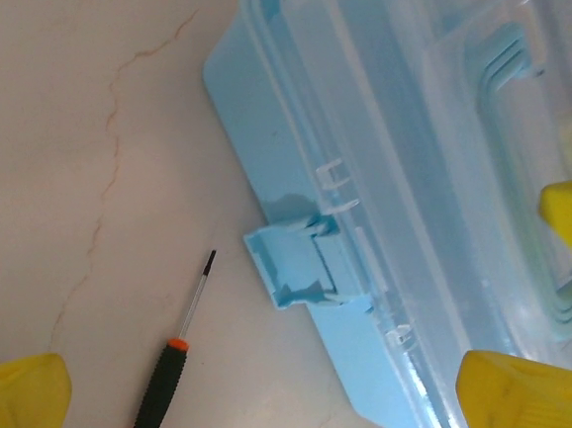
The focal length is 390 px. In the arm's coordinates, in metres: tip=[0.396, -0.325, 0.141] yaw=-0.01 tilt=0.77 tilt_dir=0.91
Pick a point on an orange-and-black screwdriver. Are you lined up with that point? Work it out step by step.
Orange-and-black screwdriver: pixel (161, 382)
Spot straight below the gripper: (145, 327)
Gap right in the image ≈ 0.006 m
Gap up in the image ≈ -0.026 m
Image right, in the arm's axes = (cos(yaw), sin(yaw)) = (cos(-0.01), sin(-0.01)) = (1.000, -0.010)
Image up, in the arm's axes = (-sin(yaw), cos(yaw)) = (0.010, 1.000)
Move = gap right * image right + gap up * image up = 0.006 * (1.000, -0.010) + (-0.026) * (0.010, 1.000) = (0.006, -0.026) m
Target = tip + move = (0.396, -0.325) + (0.006, -0.026) = (0.402, -0.351) m
Distance to move = sqrt(0.006^2 + (-0.026)^2) = 0.027 m
Lined up (within 0.02 m)? 0.027 >= 0.02, so no
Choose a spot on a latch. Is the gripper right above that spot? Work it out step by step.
Latch: pixel (307, 271)
Spot straight below the gripper: (145, 327)
Gap right in the image ≈ 0.064 m
Gap up in the image ≈ 0.027 m
Image right, in the arm's axes = (cos(yaw), sin(yaw)) = (cos(-0.01), sin(-0.01)) = (1.000, -0.010)
Image up, in the arm's axes = (-sin(yaw), cos(yaw)) = (0.010, 1.000)
Move = gap right * image right + gap up * image up = 0.064 * (1.000, -0.010) + 0.027 * (0.010, 1.000) = (0.064, 0.026) m
Target = tip + move = (0.396, -0.325) + (0.064, 0.026) = (0.460, -0.299) m
Distance to move = sqrt(0.064^2 + 0.026^2) = 0.069 m
Lined up (within 0.02 m)? 0.069 >= 0.02, so no
